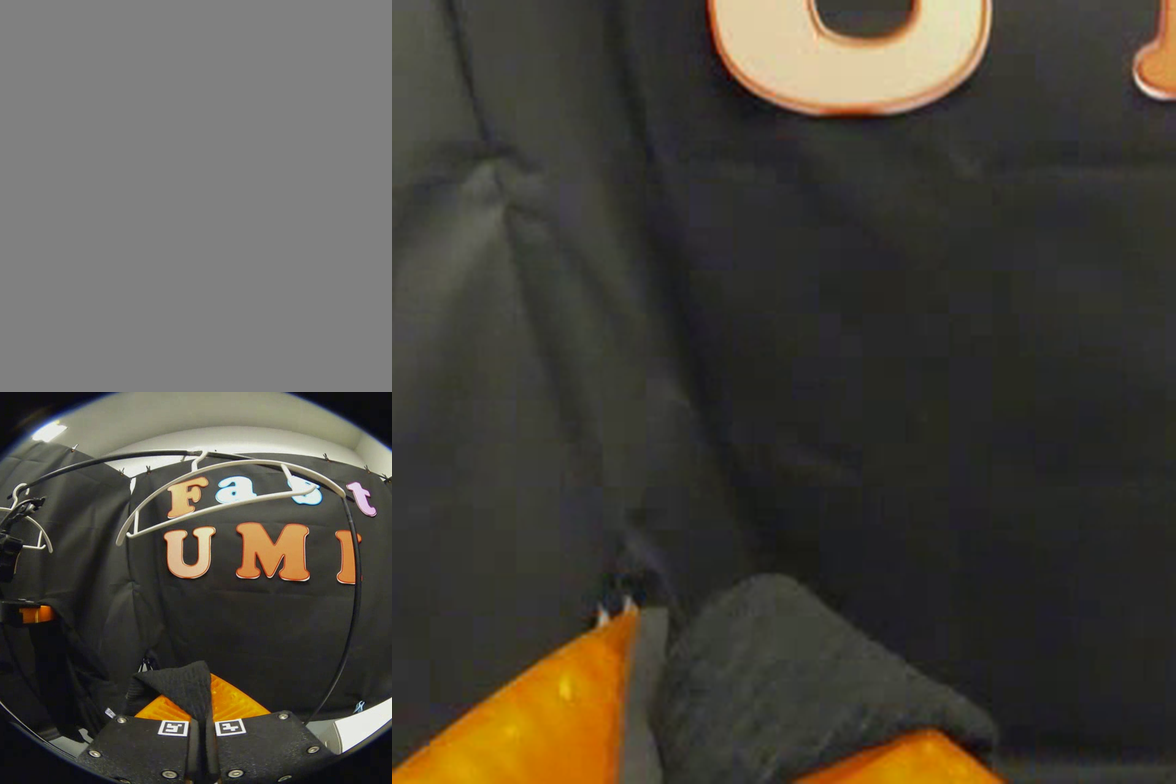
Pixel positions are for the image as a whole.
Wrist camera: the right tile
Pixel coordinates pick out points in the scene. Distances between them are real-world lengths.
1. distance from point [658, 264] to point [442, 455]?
327 millimeters
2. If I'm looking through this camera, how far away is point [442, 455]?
828 millimeters
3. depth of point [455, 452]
844 millimeters
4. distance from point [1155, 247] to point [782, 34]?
415 millimeters
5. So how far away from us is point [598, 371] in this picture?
943 millimeters
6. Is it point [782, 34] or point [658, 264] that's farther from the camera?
point [658, 264]
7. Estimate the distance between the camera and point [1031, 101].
711 millimeters
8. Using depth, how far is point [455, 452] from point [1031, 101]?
681 millimeters
